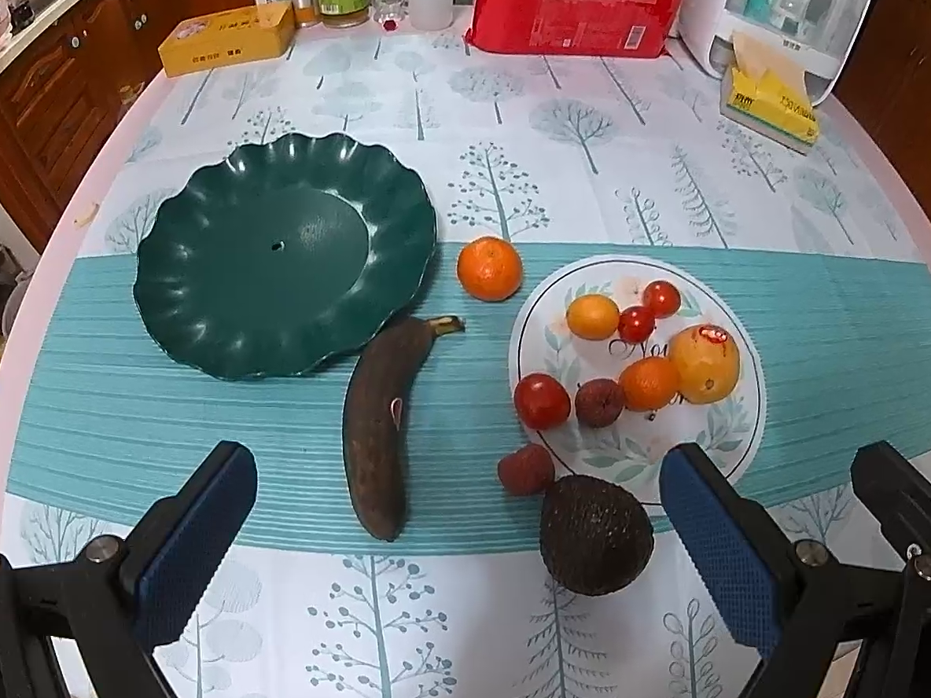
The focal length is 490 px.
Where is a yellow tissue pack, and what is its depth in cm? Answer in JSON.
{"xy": [763, 87], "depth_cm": 46.6}
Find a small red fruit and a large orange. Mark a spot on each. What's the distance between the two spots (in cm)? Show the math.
Small red fruit: pixel (540, 400), depth ~ 27.9 cm
Large orange: pixel (487, 269), depth ~ 32.2 cm
Gap in the image plane ~ 8.5 cm
Depth gap = 32.2 - 27.9 = 4.3 cm
Distance = sqrt(gap in the image plane**2 + depth gap**2) = sqrt(8.5**2 + 4.3**2) = 9.5 cm
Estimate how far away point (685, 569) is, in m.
0.244
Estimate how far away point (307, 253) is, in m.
0.357
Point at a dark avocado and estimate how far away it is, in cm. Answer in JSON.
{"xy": [597, 531], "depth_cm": 21.4}
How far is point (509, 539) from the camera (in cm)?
25.8
